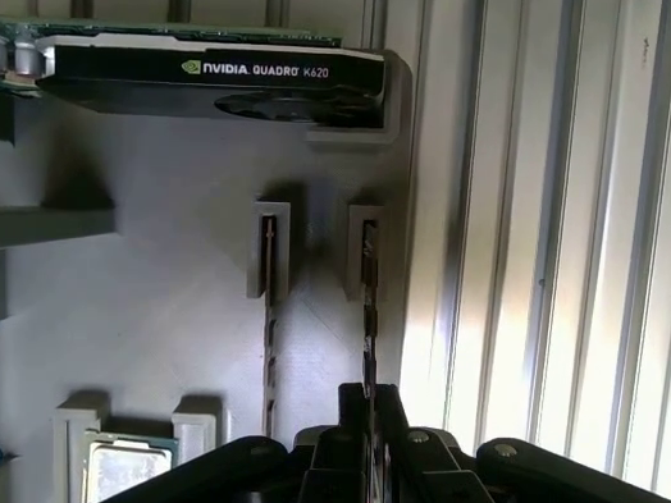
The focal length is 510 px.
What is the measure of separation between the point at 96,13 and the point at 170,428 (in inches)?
6.69

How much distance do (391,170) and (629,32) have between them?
4.35 inches

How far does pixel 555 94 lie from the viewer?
201mm

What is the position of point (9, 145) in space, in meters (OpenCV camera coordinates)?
(-0.128, -0.042, 0.195)

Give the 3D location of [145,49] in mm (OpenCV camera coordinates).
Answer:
(-46, -49, 121)

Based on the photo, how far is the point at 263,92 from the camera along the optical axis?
0.13 meters

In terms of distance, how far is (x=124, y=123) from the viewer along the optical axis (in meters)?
0.20

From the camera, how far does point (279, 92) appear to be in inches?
5.17

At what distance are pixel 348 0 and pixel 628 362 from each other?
0.621 ft

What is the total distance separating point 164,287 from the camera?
0.20 meters

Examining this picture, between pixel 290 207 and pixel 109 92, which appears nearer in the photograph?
pixel 109 92

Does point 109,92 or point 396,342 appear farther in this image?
point 396,342

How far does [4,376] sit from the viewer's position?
0.675ft

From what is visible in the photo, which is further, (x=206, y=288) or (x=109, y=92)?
(x=206, y=288)

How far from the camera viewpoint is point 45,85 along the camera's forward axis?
0.417 ft

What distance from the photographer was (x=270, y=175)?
0.20 m

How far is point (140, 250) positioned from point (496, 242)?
144 millimetres
